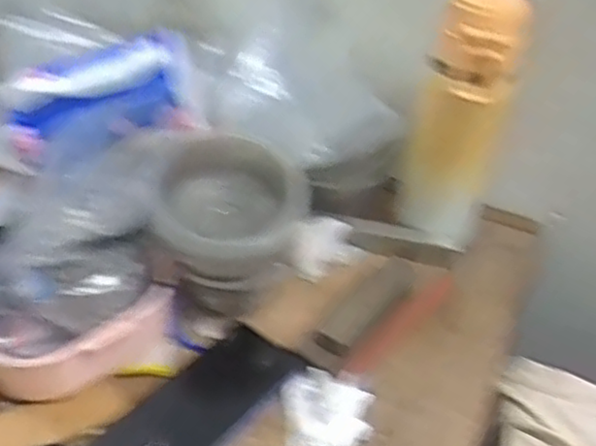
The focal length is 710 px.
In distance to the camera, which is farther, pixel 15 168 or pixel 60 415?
pixel 15 168

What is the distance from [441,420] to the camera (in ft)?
1.758

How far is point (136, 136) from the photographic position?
0.576m

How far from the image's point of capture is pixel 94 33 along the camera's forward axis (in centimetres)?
68.0

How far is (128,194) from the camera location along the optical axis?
522mm

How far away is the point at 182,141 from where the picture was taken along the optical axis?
1.905 feet

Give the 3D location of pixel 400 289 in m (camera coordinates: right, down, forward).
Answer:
(0.091, 0.059, 0.630)

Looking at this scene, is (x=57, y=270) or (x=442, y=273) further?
(x=442, y=273)

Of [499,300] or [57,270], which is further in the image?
[499,300]

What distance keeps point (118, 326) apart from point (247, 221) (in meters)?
0.141

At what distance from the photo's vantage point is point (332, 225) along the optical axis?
2.143ft

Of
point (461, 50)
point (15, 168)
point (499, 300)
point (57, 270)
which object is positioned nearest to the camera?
point (57, 270)

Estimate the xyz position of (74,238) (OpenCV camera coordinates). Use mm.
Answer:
(-160, 12, 512)

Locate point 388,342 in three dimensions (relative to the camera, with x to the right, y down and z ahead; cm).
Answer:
(7.4, 9.8, 58.0)

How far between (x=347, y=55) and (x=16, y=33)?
0.312 m

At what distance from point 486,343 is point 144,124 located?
0.345 m

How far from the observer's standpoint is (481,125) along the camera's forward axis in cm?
63.7

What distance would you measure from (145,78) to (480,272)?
351 millimetres

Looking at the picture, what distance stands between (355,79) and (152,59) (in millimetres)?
221

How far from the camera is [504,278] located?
0.687 metres

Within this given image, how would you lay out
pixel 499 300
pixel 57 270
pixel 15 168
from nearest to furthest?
pixel 57 270
pixel 15 168
pixel 499 300

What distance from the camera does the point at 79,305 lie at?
52.3 cm

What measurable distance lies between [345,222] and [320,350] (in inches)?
5.86
